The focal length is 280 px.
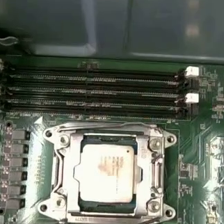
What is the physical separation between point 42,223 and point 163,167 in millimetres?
100

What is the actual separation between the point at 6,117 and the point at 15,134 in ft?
0.061

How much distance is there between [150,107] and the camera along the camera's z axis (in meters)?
0.216

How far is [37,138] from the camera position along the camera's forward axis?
0.213 m

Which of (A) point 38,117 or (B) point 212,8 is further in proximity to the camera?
(A) point 38,117

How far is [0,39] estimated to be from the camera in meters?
0.206

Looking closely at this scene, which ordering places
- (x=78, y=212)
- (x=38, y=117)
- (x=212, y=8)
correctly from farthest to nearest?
(x=38, y=117) → (x=78, y=212) → (x=212, y=8)

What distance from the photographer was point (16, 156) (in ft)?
0.677

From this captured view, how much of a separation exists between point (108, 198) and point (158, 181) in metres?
0.038

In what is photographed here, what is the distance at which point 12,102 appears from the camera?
0.709 feet

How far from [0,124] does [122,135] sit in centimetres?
9.6

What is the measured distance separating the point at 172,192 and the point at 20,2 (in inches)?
6.48

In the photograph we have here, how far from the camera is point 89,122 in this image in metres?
0.215

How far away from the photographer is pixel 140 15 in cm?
16.8

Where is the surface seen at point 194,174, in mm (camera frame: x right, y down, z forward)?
(63, 48, 207)

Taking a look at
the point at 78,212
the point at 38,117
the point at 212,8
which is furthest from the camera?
the point at 38,117

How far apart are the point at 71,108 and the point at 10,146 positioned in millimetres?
55

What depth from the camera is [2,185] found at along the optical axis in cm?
20.5

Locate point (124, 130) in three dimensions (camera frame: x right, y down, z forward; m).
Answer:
(0.009, 0.014, 0.212)

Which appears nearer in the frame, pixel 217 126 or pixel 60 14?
pixel 60 14

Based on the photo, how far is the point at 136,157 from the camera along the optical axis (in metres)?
0.204

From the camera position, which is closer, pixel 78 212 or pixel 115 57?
pixel 78 212

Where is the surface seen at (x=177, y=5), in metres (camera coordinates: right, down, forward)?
(0.036, -0.059, 0.156)
